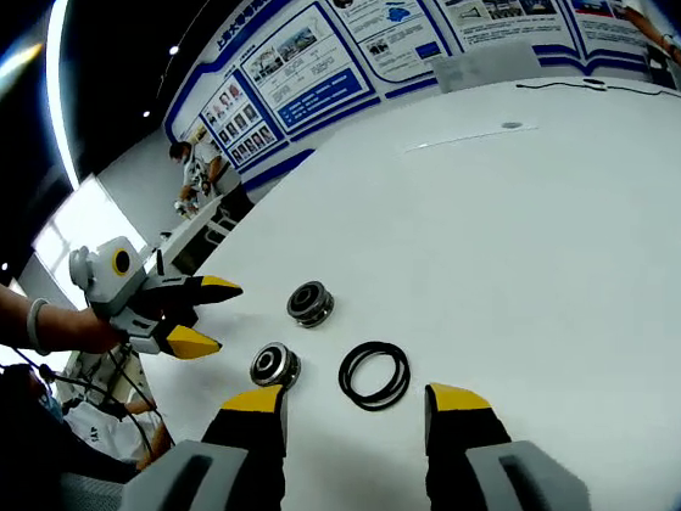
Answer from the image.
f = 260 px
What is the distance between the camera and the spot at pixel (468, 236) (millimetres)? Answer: 208
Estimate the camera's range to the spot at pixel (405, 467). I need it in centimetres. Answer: 10.0
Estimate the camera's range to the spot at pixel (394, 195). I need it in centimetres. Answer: 33.8
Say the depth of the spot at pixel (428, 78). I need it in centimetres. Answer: 164.5
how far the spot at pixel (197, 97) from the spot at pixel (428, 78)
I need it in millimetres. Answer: 2923
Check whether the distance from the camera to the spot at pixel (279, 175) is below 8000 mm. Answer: yes
